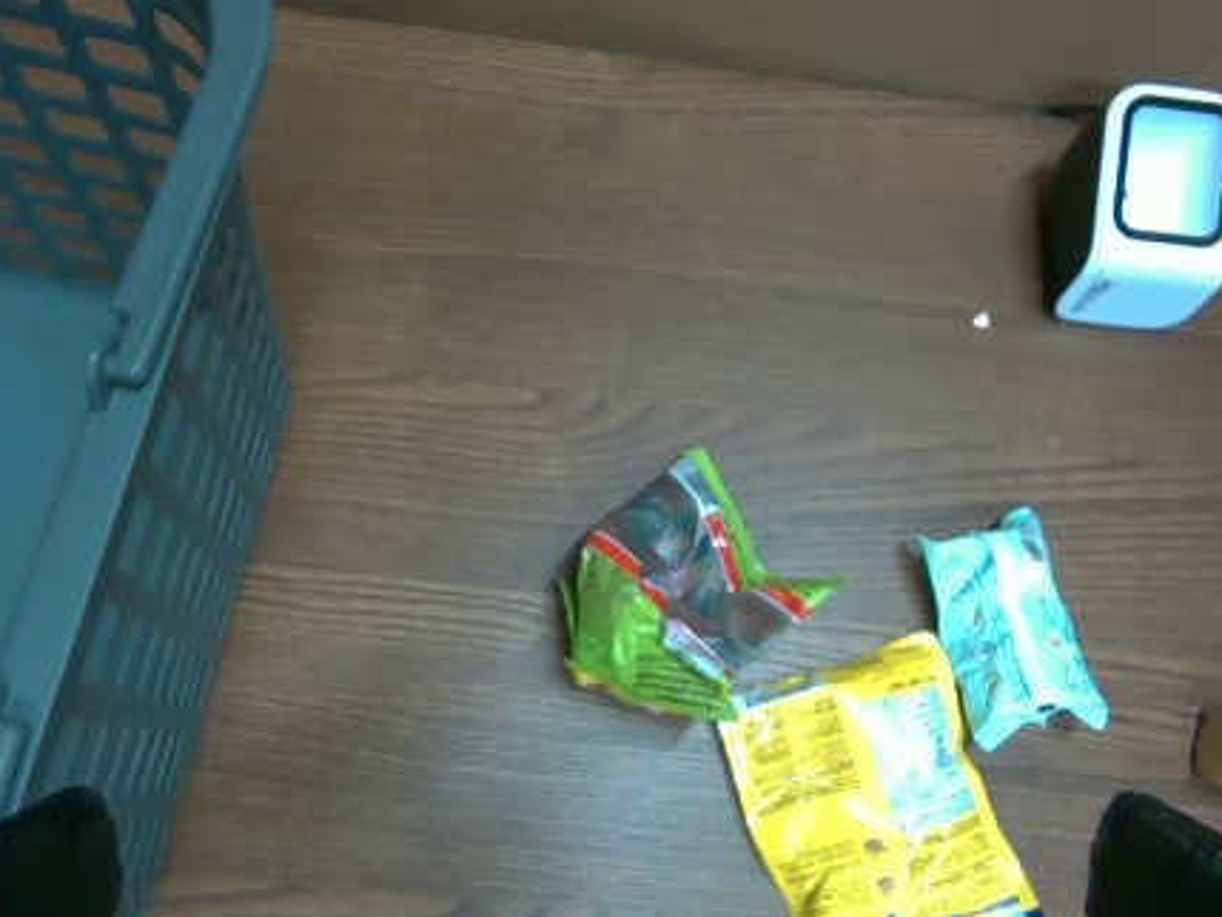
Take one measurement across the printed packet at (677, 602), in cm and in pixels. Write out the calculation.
True size: about 10.5 cm
Edge pixels: (596, 525), (742, 665)
Apparent size = sqrt((742 - 596)^2 + (665 - 525)^2) = 202 px
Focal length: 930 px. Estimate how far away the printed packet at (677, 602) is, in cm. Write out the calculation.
Distance = focal length * true size / apparent size = 930 * 10.5 / 202 = 48.3 cm
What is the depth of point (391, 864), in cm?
47.2
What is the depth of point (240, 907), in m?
0.46
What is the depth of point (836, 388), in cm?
57.1
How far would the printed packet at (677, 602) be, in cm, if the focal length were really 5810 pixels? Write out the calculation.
Distance = focal length * true size / apparent size = 5810 * 10.5 / 202 = 302.0 cm
